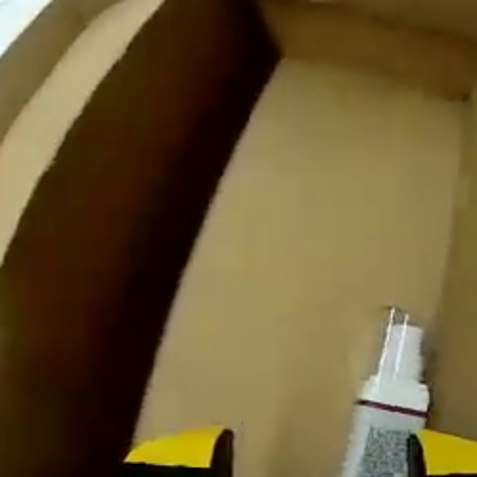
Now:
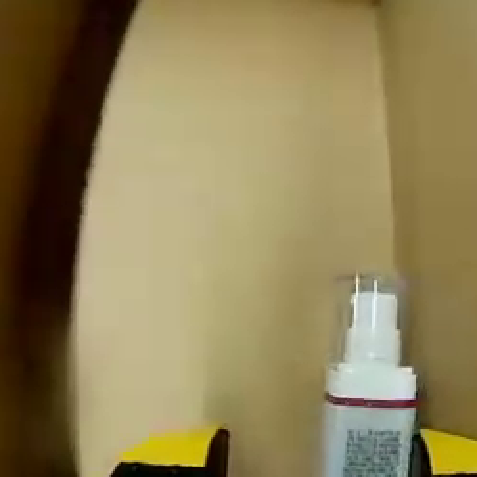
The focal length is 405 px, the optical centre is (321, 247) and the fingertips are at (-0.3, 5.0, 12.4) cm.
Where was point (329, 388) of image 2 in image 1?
[360, 396]
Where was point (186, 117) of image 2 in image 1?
[296, 175]
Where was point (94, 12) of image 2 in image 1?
[237, 69]
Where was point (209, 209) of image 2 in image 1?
[299, 252]
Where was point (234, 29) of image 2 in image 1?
[347, 107]
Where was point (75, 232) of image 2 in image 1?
[187, 255]
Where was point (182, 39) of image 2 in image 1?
[306, 107]
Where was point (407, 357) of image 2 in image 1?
[425, 376]
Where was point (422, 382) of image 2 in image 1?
[435, 397]
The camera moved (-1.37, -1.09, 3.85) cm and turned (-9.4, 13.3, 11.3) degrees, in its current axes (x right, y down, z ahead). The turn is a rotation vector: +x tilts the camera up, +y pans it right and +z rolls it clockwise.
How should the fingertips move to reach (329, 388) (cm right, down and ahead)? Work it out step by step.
Match in image 1: (360, 396)
Lens distortion: small
With the camera's turn undone = (360, 396) rotated by (9.4, -13.3, -11.3) degrees = (287, 323)
Disparity in y = 323 - 388 = -65 px
Pixels from centre = 323 - 247 = 76 px
Depth = (focal length · move down - pixels from centre · move ahead) / disparity = (405 · (-1.09) - 76 · 3.85) / (-65) = (-441.45 - 292.6) / (-65) = -734.05 / (-65) = 11.3 cm
Right of the camera ≈ 0.2 cm
Down from the camera ≈ 4.1 cm
Offset = (right, down, depth) - fingertips = (0.2, 4.1, 11.3) - (-0.3, 5.0, 12.4) = (0.5, -0.9, -1.1) cm
Would the fingertips close on that exact spot? yes
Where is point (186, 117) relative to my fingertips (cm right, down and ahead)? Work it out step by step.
Match in image 1: (296, 175)
Lens distortion: too large to triangulate
Estimated depth ≈ 15.0 cm
Right of the camera ≈ -5.4 cm
Down from the camera ≈ -5.2 cm
Offset = (right, down, depth) - fingertips = (-5.4, -5.2, 15.0) - (-0.3, 5.0, 12.4) = (-5.1, -10.2, 2.6) cm
Would the fingertips close on that exact spot? no
